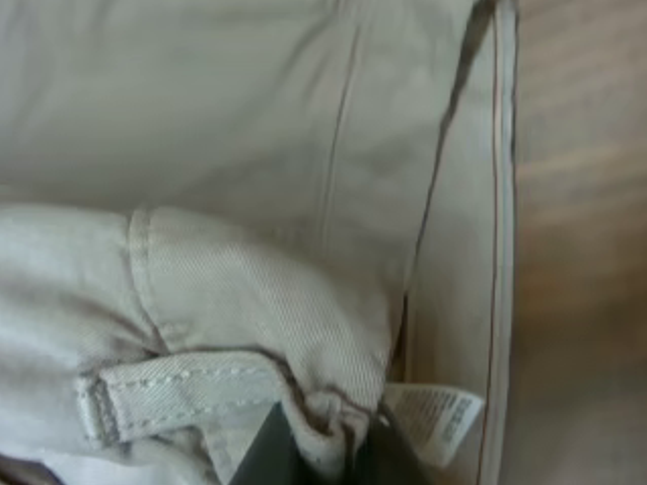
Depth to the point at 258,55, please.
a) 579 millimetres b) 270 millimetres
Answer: b) 270 millimetres
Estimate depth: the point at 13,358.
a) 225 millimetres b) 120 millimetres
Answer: a) 225 millimetres
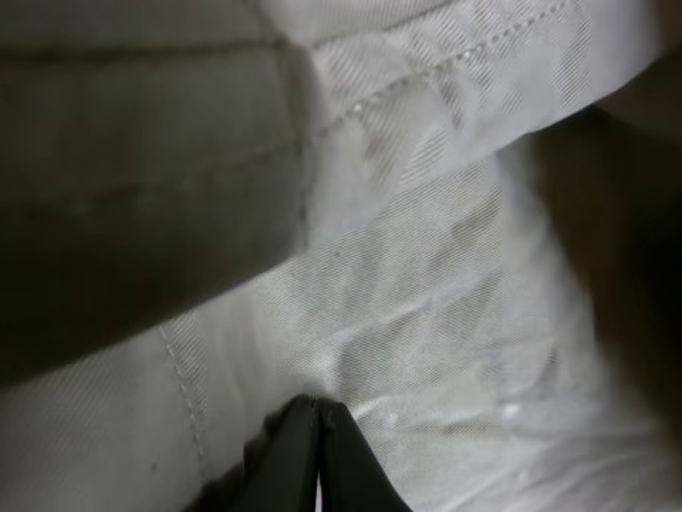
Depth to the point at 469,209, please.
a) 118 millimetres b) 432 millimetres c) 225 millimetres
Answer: a) 118 millimetres
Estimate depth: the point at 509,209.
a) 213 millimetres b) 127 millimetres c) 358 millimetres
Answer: b) 127 millimetres
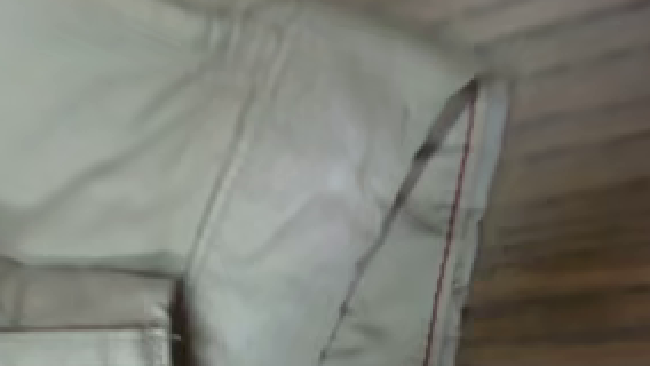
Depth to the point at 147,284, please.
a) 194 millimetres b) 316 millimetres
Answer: a) 194 millimetres
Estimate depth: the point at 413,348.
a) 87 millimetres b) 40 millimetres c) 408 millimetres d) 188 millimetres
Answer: d) 188 millimetres
